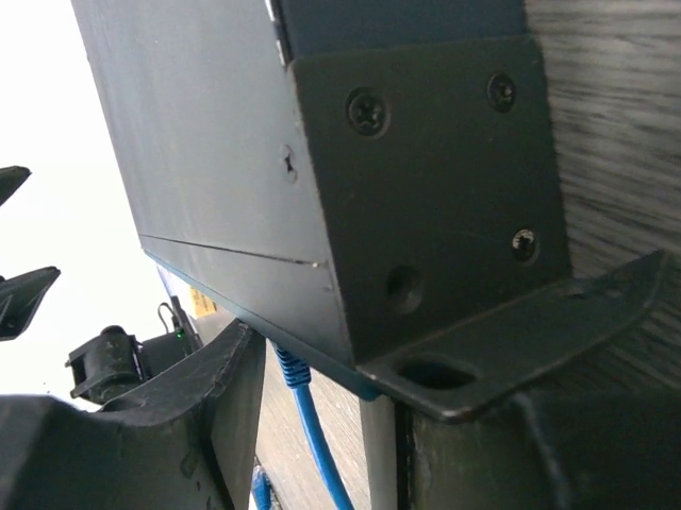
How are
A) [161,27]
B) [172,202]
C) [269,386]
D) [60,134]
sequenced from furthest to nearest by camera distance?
[60,134] > [269,386] > [172,202] > [161,27]

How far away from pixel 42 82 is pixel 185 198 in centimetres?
67.9

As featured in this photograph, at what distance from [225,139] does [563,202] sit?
0.199 ft

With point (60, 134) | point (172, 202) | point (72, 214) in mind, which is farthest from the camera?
point (72, 214)

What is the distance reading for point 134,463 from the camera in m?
0.049

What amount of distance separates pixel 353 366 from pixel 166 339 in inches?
24.07

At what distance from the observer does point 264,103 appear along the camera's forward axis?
64mm

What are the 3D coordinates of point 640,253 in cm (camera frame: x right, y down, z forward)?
(4.4, 0.0, 6.9)

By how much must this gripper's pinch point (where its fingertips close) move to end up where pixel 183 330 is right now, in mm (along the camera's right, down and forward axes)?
(-209, 86, 480)

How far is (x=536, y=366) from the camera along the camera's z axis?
0.174 ft

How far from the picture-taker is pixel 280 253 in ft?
0.249

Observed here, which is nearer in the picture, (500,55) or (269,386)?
(500,55)

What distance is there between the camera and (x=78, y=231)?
759 millimetres

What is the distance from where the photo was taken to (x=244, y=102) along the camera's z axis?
0.233 ft

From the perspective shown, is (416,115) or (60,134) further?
(60,134)

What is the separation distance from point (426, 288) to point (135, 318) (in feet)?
3.025

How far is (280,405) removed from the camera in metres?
0.295

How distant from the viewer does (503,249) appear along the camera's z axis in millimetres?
70

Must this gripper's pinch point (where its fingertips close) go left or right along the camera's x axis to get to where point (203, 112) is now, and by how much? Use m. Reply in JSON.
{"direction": "left", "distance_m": 0.018}

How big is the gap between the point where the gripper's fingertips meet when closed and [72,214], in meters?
0.744

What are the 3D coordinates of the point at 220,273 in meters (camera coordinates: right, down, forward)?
(-0.033, 0.005, 0.124)

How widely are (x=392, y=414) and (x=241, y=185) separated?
0.048 metres

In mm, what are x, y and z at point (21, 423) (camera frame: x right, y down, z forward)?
(-23, 12, 32)

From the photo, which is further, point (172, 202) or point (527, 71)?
point (172, 202)

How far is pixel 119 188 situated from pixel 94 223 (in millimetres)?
76

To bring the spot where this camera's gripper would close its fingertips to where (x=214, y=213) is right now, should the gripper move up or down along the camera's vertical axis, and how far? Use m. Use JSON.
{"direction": "up", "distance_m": 0.030}

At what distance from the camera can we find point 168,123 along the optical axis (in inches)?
5.21
